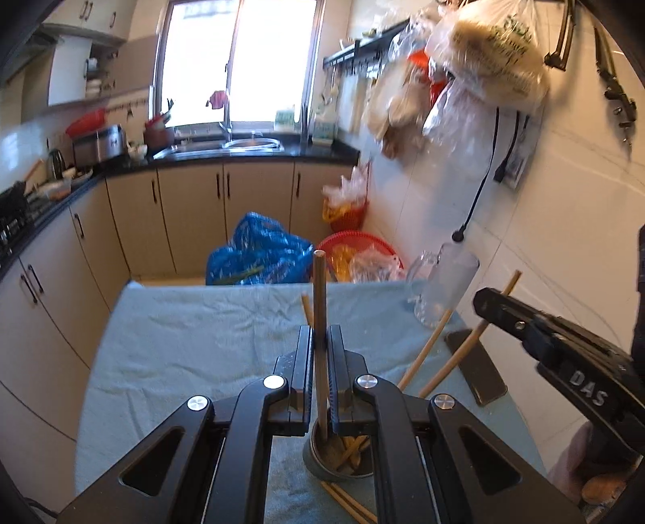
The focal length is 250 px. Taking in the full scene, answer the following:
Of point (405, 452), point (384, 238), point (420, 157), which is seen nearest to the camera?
point (405, 452)

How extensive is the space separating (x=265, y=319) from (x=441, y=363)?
12.52 inches

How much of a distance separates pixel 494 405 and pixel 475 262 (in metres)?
0.261

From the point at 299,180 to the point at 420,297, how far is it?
99.9cm

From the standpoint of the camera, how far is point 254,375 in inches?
12.63

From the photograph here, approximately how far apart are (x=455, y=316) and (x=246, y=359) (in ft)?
1.393

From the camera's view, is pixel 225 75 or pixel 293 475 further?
pixel 225 75

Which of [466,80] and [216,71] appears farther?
[216,71]

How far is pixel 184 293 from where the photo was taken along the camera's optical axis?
42.1 cm

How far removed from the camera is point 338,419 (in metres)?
0.066

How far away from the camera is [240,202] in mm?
1237

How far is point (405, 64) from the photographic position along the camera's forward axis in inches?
23.50

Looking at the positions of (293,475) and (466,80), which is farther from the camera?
(466,80)

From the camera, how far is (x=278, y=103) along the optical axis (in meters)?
1.467

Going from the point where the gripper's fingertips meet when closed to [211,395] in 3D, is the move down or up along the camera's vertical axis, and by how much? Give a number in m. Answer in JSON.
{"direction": "down", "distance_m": 0.138}

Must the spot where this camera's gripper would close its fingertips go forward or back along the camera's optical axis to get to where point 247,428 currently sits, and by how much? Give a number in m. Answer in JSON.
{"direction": "back", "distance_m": 0.073}

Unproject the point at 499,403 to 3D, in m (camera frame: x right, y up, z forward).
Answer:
(0.315, -0.237, 0.301)

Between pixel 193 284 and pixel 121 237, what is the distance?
56.5cm

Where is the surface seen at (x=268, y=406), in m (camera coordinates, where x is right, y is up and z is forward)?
(-0.017, -0.045, 0.071)

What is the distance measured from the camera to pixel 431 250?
743mm

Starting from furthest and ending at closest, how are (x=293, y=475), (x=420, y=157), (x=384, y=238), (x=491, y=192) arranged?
(x=384, y=238) → (x=420, y=157) → (x=491, y=192) → (x=293, y=475)

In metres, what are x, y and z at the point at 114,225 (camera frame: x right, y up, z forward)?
(-1.216, 0.256, 1.069)

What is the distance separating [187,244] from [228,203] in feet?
1.192

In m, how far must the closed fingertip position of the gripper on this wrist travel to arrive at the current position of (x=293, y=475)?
0.227

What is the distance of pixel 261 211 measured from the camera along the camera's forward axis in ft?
4.256

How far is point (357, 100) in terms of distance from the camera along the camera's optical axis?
1.119 m

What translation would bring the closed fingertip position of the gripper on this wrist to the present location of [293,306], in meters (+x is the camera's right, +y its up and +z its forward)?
(-0.048, -0.035, 0.313)
